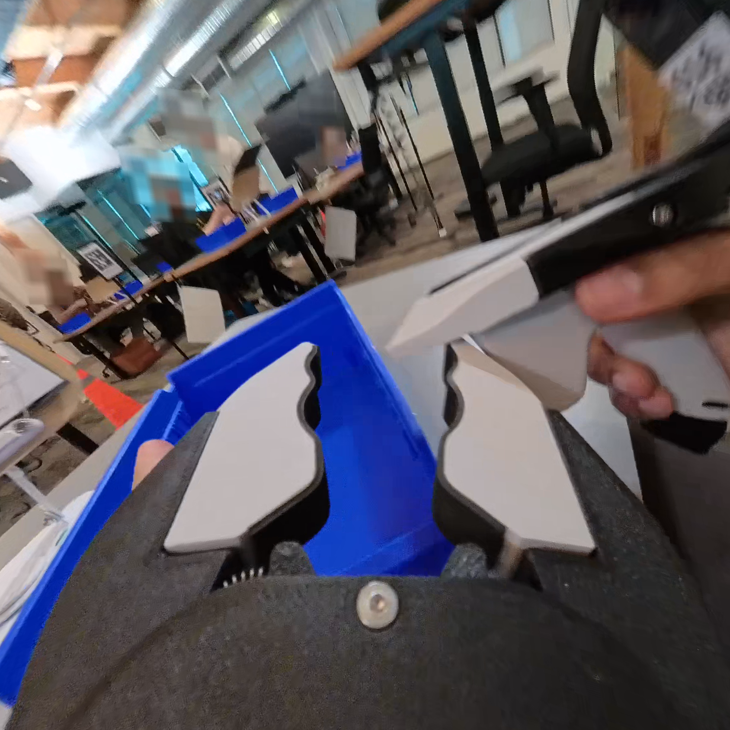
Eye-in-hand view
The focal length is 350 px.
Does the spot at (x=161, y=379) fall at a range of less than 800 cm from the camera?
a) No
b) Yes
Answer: b
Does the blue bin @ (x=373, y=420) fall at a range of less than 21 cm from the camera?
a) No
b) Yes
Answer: a
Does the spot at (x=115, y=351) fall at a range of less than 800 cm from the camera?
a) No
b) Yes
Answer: b
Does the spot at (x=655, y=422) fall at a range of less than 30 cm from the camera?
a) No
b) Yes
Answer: b
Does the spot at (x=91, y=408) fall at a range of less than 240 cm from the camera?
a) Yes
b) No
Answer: b
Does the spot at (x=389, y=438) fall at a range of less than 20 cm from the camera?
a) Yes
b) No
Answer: b
